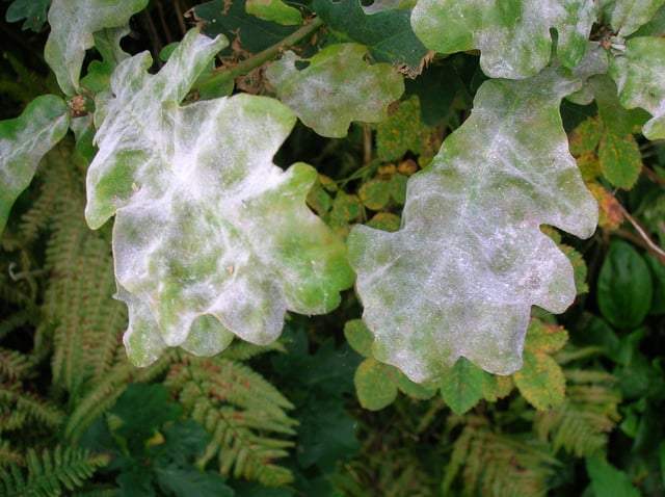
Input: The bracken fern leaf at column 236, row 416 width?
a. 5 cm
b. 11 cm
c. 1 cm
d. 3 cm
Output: a
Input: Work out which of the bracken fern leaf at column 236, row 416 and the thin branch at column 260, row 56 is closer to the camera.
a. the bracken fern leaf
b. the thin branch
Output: b
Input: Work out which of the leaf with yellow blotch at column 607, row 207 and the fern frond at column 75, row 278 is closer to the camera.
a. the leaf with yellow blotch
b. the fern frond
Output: a
